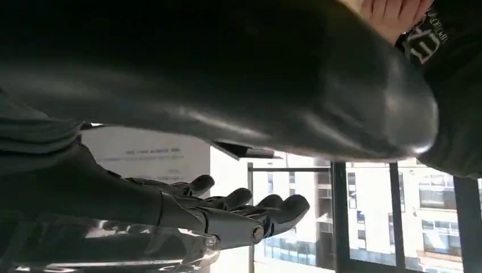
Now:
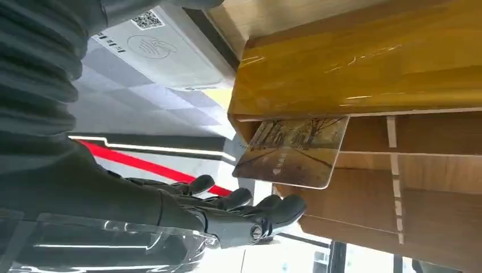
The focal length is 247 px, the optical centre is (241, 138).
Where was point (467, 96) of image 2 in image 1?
out of view
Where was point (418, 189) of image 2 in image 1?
out of view
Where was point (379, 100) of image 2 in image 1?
out of view
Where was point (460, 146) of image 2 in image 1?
out of view
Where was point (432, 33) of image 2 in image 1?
out of view
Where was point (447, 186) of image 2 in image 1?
out of view
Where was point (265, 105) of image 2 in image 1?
out of view
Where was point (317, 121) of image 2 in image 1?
out of view
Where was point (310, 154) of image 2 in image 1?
out of view
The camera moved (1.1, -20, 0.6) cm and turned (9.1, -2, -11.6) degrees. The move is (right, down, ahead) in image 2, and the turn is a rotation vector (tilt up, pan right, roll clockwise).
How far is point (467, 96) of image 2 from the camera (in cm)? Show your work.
Match in image 1: out of view, so can't triangulate
Depth ≈ 10.2 cm
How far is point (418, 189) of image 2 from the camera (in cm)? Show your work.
Match in image 1: out of view, so can't triangulate
Depth ≈ 22.2 cm
